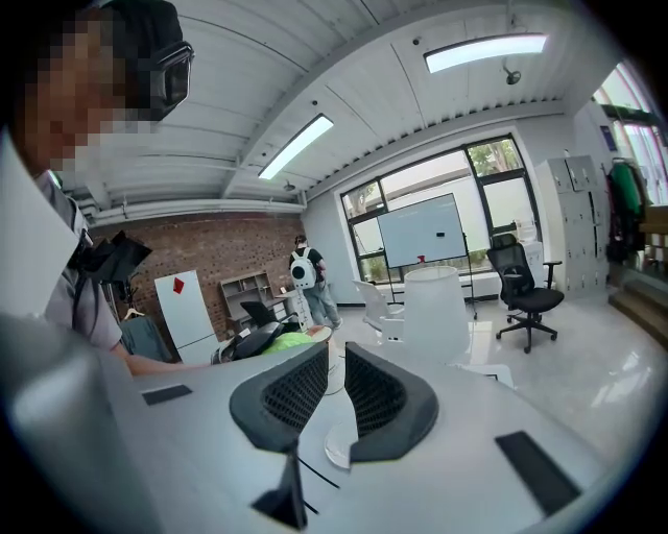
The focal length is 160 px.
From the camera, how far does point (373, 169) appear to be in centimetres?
261.8

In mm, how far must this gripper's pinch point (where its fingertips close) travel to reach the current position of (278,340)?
111

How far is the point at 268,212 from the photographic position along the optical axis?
3.250 meters

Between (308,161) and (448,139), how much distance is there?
2.319 metres

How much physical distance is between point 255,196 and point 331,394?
355.4 cm

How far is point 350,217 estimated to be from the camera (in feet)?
11.413

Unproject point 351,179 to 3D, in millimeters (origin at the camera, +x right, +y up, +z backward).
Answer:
(322, 1754, -2942)

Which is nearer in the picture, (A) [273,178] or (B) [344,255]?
(A) [273,178]

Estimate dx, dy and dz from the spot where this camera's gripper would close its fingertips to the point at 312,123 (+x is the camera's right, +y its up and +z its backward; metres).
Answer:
(-0.209, 1.420, -1.083)

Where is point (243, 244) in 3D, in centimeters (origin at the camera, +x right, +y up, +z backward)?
(-173.2, 41.6, -272.3)

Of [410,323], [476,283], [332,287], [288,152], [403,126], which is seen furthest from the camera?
[332,287]

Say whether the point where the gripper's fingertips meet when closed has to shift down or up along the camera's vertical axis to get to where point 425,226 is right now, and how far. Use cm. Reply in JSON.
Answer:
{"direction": "up", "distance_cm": 63.1}

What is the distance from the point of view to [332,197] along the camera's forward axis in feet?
10.898

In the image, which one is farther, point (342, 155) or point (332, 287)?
point (332, 287)

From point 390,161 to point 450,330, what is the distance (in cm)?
302.2

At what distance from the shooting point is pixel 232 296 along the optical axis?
7.678ft

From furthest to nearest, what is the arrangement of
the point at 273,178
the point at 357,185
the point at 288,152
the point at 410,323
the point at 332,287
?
the point at 332,287
the point at 357,185
the point at 273,178
the point at 288,152
the point at 410,323

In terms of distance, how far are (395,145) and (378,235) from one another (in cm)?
173.1

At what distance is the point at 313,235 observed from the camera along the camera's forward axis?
384.9cm

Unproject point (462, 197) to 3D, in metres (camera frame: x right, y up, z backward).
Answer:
(2.162, 1.170, -2.112)

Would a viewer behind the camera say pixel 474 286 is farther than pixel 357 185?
No

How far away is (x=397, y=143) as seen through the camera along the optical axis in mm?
2145

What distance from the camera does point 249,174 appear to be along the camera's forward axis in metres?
2.187

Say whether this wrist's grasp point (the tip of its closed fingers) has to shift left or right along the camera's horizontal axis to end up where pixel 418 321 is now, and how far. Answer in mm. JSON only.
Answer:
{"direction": "right", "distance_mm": 171}

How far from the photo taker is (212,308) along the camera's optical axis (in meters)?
2.112

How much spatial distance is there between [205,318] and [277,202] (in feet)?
7.903

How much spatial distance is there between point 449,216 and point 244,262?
3424 mm
